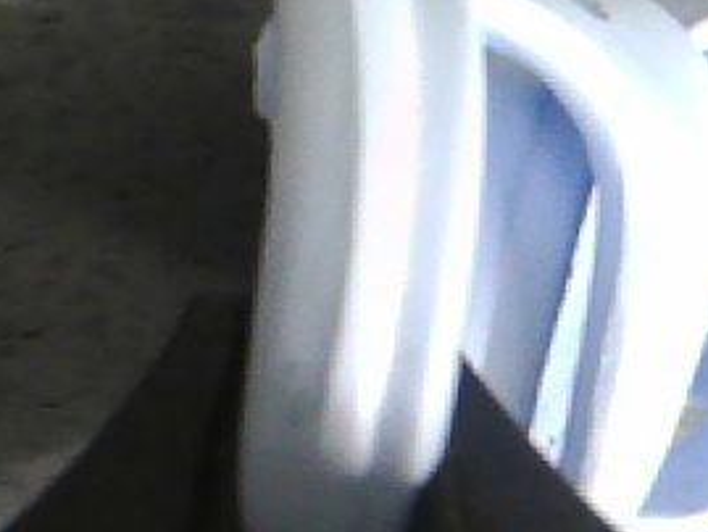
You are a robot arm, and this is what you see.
**How far does point column 298, row 348 lie from the point of view of this shot? I need it in cm. Roughly is fine.**
Approximately 9 centimeters.

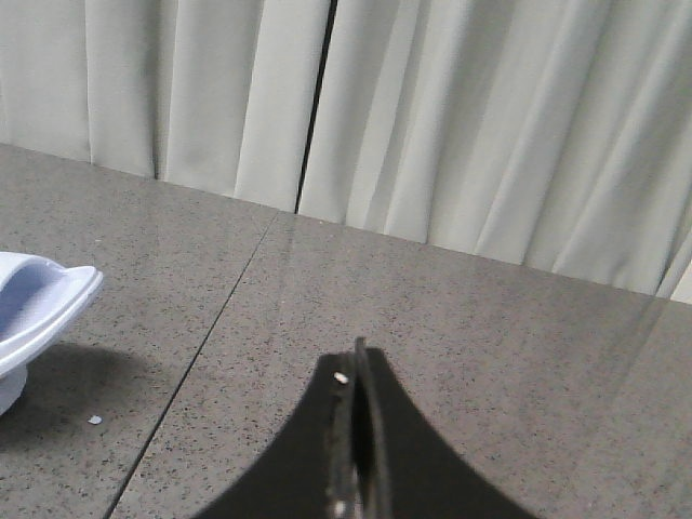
**How far does point column 371, row 32 lie from the point of view of this shot? I need it in cm. Roughly is fine.**
Approximately 63 centimeters.

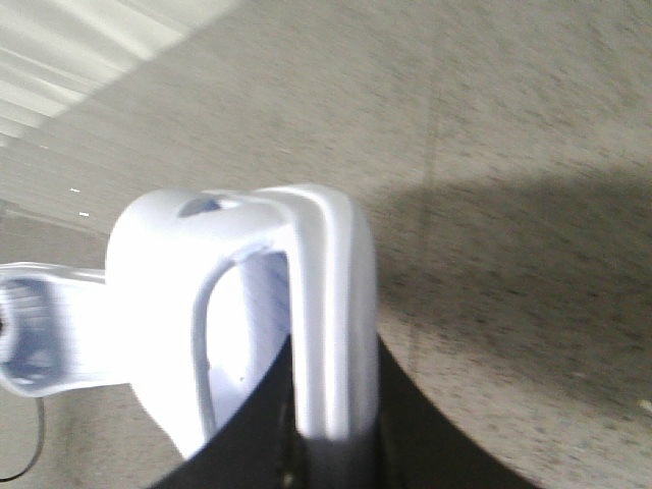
**How far does point column 529, row 273 lie from the point of view of this shot? I need it in cm. Roughly is fine.**
Approximately 27 centimeters.

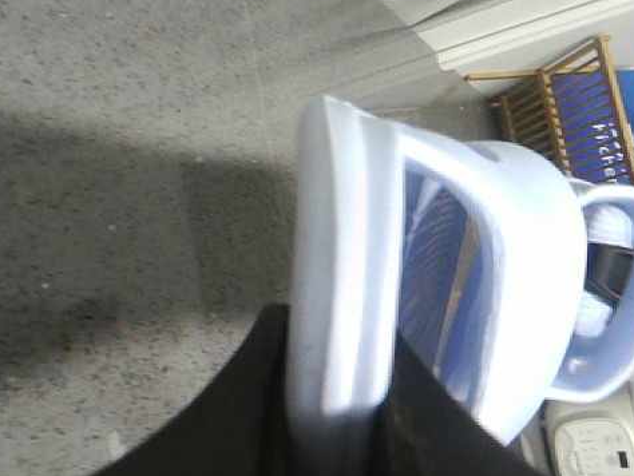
**How far does point column 143, row 159 lie from the point of view of this shot? I need it in cm. Roughly is fine.**
Approximately 37 centimeters.

